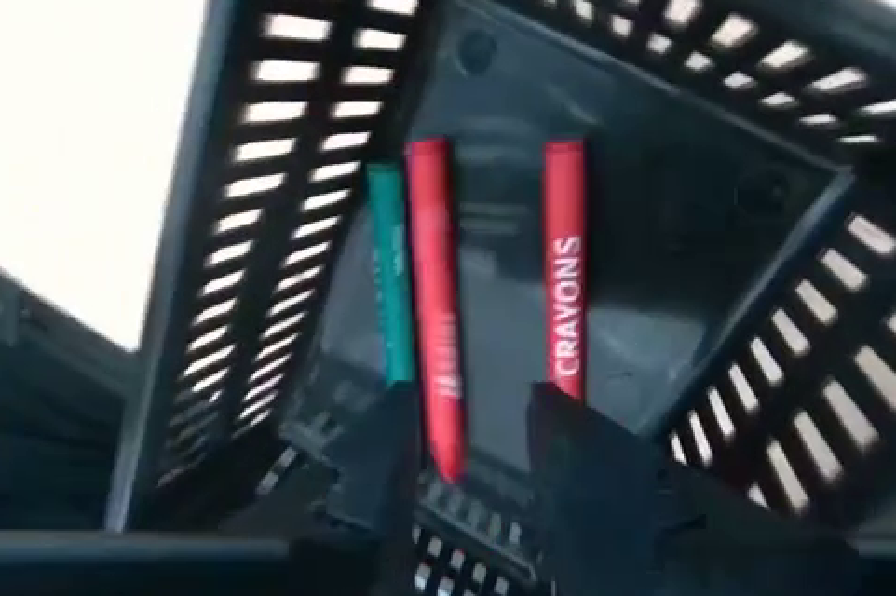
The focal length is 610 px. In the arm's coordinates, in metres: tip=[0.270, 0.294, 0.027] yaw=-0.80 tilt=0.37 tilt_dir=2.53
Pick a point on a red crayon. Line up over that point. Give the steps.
Red crayon: pixel (433, 241)
Going straight down, the gripper lands at: (522, 322)
Gap right in the picture ~ -0.020 m
Gap up in the picture ~ 0.020 m
Picture right, in the arm's axes = (cos(yaw), sin(yaw)) = (cos(-0.80), sin(-0.80)) = (0.697, -0.717)
Picture up, in the arm's axes = (-sin(yaw), cos(yaw)) = (0.717, 0.697)
Move = gap right * picture right + gap up * picture up = -0.020 * (0.697, -0.717) + 0.020 * (0.717, 0.697) = (0.000, 0.028) m
Target = tip + move = (0.270, 0.294) + (0.000, 0.028) = (0.270, 0.322) m
Distance to move = sqrt(0.000**2 + 0.028**2) = 0.028 m
Already lined up (within 0.02 m)? 0.028 >= 0.02, so no
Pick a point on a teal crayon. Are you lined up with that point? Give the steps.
Teal crayon: pixel (386, 185)
Going straight down, the gripper lands at: (522, 322)
Gap right in the picture ~ -0.030 m
Gap up in the picture ~ 0.031 m
Picture right, in the arm's axes = (cos(yaw), sin(yaw)) = (cos(-0.80), sin(-0.80)) = (0.697, -0.717)
Picture up, in the arm's axes = (-sin(yaw), cos(yaw)) = (0.717, 0.697)
Move = gap right * picture right + gap up * picture up = -0.030 * (0.697, -0.717) + 0.031 * (0.717, 0.697) = (0.001, 0.043) m
Target = tip + move = (0.270, 0.294) + (0.001, 0.043) = (0.271, 0.337) m
Distance to move = sqrt(0.001**2 + 0.043**2) = 0.043 m
Lined up (within 0.02 m)? 0.043 >= 0.02, so no
